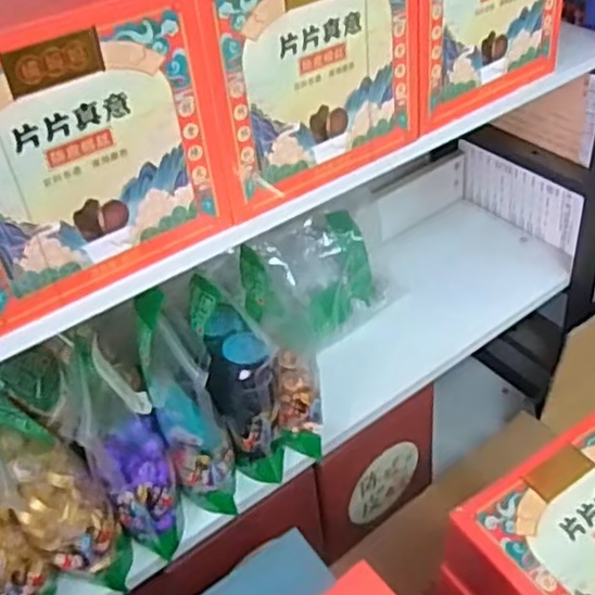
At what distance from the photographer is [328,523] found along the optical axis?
996 millimetres

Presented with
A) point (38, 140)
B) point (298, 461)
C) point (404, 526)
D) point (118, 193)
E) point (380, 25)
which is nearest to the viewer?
point (38, 140)

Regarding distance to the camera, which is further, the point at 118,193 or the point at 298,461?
the point at 298,461

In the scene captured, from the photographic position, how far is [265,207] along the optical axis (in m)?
0.618

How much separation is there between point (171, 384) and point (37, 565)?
0.643 feet

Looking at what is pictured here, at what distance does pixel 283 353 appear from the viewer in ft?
2.639

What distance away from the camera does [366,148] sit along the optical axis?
2.145ft

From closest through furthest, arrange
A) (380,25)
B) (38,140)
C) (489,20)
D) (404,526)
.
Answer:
(38,140)
(380,25)
(489,20)
(404,526)

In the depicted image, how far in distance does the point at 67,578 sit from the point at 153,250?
1.228ft

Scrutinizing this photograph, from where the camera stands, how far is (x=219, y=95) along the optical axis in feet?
1.767

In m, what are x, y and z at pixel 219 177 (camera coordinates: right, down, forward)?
(-0.061, -0.095, 0.577)

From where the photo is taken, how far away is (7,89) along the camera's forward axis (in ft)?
1.474

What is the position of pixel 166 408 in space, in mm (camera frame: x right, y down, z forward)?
(-128, 108, 744)

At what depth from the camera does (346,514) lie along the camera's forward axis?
3.332 ft

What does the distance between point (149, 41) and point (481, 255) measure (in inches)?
28.60

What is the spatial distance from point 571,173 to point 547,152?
0.054m

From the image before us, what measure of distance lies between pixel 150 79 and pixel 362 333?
0.581 metres

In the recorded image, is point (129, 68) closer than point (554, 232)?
Yes

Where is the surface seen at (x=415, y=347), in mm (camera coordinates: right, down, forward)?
(157, 66, 982)

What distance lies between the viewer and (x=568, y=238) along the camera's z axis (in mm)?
1047

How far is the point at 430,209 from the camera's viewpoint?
1153 millimetres

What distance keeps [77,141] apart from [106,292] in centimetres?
12.7

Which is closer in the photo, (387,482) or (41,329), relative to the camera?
(41,329)
